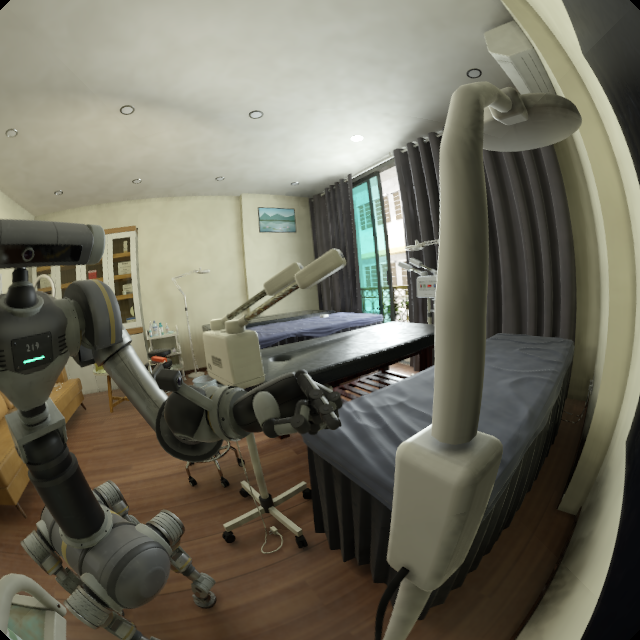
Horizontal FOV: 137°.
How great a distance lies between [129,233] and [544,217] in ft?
16.227

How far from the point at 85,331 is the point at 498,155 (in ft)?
10.192

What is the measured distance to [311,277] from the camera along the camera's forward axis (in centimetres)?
76.6

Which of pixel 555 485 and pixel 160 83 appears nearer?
pixel 555 485

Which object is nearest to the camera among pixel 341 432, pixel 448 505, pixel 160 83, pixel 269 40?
pixel 448 505

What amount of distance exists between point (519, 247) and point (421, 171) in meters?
1.445

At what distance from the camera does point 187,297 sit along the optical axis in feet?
12.497

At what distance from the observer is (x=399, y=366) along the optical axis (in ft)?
11.476

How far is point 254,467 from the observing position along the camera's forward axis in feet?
3.482

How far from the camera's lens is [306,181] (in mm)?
3858

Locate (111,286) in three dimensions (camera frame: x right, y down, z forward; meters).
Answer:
(-3.004, -0.483, 3.033)

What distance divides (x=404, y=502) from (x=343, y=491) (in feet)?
2.487

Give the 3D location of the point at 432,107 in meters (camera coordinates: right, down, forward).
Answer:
(1.092, -2.063, 1.867)

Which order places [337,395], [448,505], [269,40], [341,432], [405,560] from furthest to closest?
[269,40], [341,432], [337,395], [405,560], [448,505]

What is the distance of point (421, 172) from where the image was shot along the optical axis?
104.54 inches

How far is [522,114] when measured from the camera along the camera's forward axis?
16.3 centimetres

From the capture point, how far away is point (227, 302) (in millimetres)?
4162

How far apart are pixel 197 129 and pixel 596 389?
142.49 inches

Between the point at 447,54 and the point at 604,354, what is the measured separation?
7.095 feet

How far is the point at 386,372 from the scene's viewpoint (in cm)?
255.8

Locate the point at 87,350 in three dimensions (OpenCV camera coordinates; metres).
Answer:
(-0.568, 0.075, 0.480)

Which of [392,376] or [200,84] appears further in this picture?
[392,376]

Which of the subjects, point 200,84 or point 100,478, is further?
point 200,84
